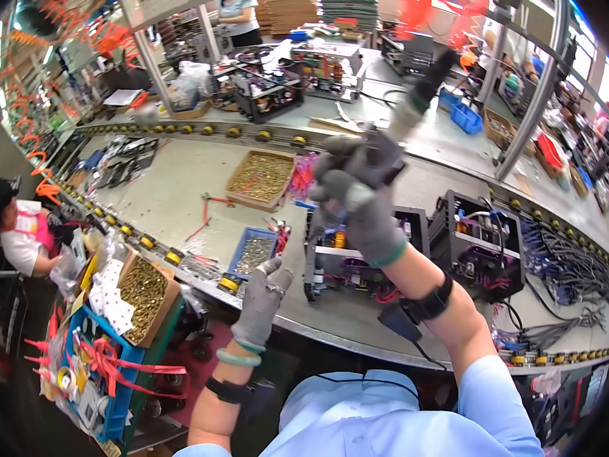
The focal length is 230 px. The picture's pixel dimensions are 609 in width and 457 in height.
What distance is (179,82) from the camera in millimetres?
1000

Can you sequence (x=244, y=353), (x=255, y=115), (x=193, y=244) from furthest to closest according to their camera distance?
(x=255, y=115)
(x=193, y=244)
(x=244, y=353)

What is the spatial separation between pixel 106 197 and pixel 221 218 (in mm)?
745

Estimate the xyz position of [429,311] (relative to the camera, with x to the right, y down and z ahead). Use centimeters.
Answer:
(15.7, 10.3, 24.9)

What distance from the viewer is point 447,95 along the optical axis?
774 mm

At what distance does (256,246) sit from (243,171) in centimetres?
29.3

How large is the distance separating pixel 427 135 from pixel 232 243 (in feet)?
2.676

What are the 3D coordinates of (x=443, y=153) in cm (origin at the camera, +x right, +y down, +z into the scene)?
(51.5, -26.9, 71.3)

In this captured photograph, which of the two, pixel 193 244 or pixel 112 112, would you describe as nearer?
pixel 193 244

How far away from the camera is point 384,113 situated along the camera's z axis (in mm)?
845

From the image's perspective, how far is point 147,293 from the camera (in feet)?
1.652

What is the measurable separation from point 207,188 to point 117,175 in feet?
2.039

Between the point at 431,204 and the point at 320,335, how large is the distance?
0.459m

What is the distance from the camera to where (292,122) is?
0.817m

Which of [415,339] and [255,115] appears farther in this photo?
[255,115]

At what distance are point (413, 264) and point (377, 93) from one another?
0.935m

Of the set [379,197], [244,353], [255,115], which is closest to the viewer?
[379,197]

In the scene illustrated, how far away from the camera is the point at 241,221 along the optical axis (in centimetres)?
72.0

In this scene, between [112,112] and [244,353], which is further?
[112,112]

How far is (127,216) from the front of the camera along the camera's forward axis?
776 mm

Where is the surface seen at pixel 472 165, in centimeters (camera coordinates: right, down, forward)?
(62.1, -22.4, 67.1)

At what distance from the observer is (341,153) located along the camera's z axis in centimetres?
21.3

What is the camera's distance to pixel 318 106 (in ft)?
2.815
